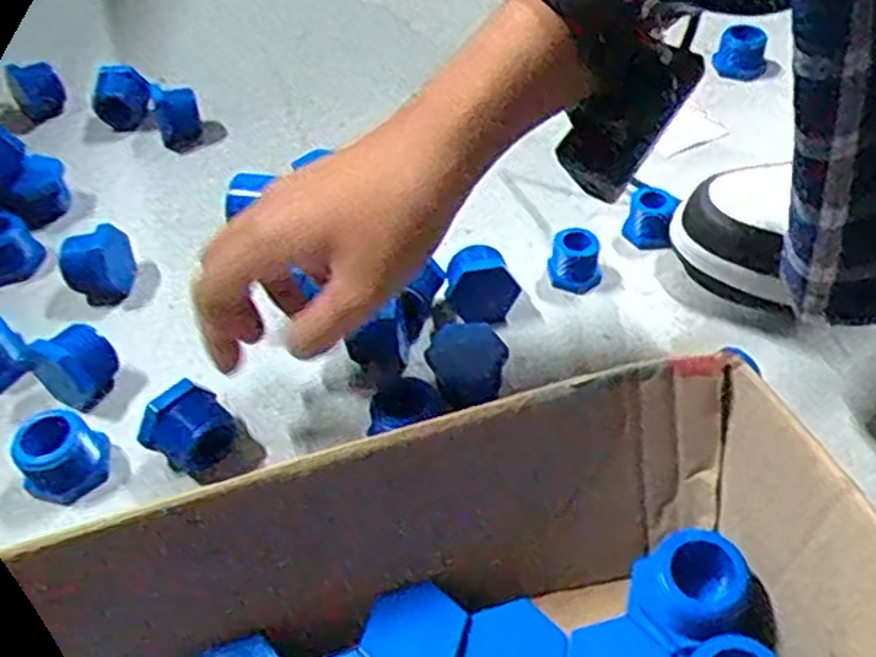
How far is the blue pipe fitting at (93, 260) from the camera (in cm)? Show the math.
Endpoints: (102, 223), (102, 307)
Real size ≈ 4.6 cm
Size in pixels = 307 - 223 = 84 px
Focal length ≈ 850 px
Depth = focal length * real size / size in pixels = 850 * 4.6 / 84 = 46.5 cm
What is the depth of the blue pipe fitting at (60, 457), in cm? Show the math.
Endpoints: (10, 455), (110, 455)
Real size ≈ 4.6 cm
Size in pixels = 110 - 10 = 100 px
Depth = focal length * real size / size in pixels = 850 * 4.6 / 100 = 39.1 cm
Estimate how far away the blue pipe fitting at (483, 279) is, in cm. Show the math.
Endpoints: (482, 244), (482, 323)
Real size ≈ 4.2 cm
Size in pixels = 323 - 244 = 79 px
Depth = focal length * real size / size in pixels = 850 * 4.2 / 79 = 45.2 cm
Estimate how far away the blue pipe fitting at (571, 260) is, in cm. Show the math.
Endpoints: (576, 227), (576, 294)
Real size ≈ 3.7 cm
Size in pixels = 294 - 227 = 67 px
Depth = focal length * real size / size in pixels = 850 * 3.7 / 67 = 46.9 cm
